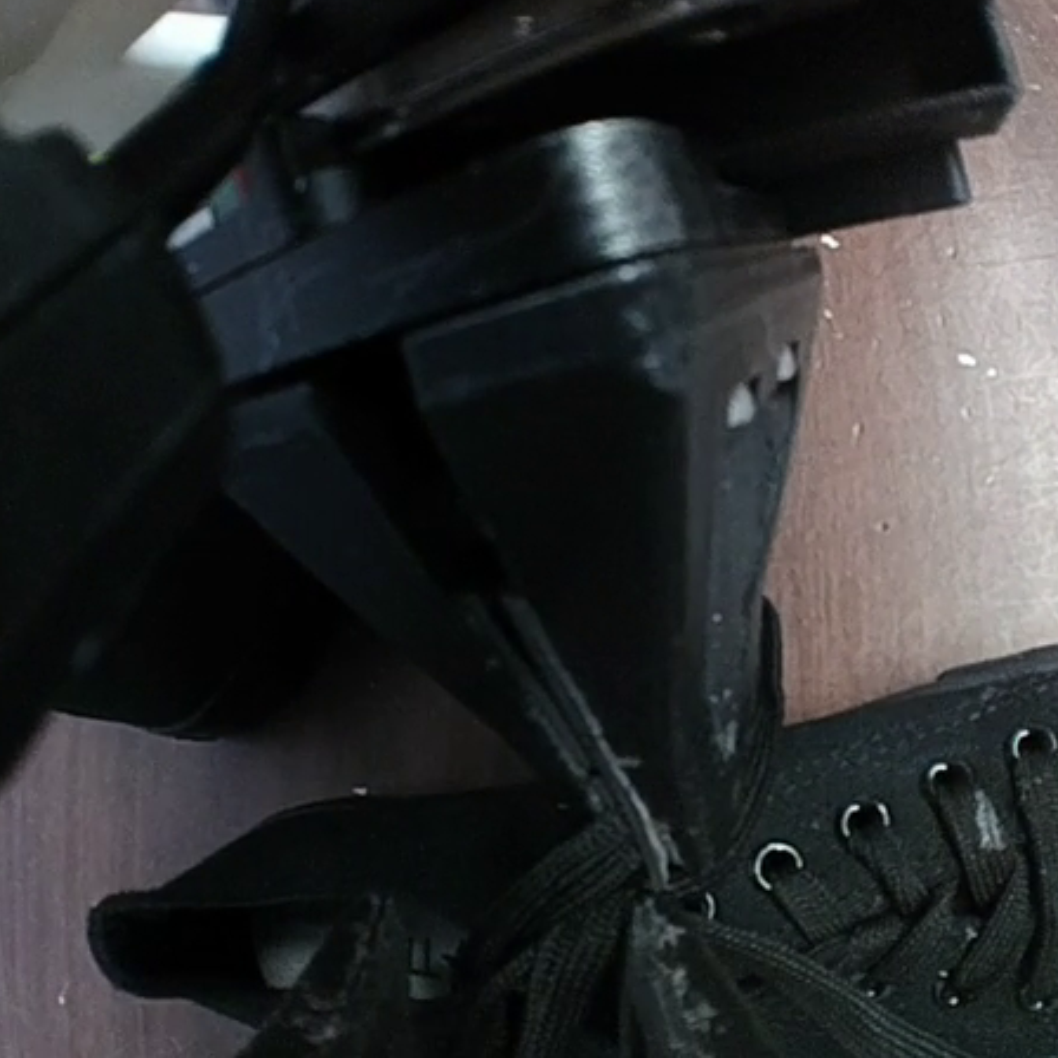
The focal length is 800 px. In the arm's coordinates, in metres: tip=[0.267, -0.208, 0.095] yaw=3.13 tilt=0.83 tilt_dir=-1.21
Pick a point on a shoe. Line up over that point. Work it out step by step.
Shoe: pixel (985, 863)
Spot straight below the gripper: (536, 917)
Error right in the image ≈ 0.067 m
Error up in the image ≈ 0.001 m
Image right, in the arm's axes = (cos(yaw), sin(yaw)) = (cos(3.13), sin(3.13)) = (-1.000, 0.012)
Image up, in the arm's axes = (-sin(yaw), cos(yaw)) = (-0.012, -1.000)
Move = error right · image right + error up · image up = 0.067 · (-1.000, 0.012) + 0.001 · (-0.012, -1.000) = (-0.067, 0.000) m
Goal = tip + move = (0.267, -0.208) + (-0.067, 0.000) = (0.200, -0.208) m
Length of the move = √((-0.067)² + 0.000²) = 0.067 m
Lined up to begin with (within 0.02 m)? 0.067 ≥ 0.02, so no
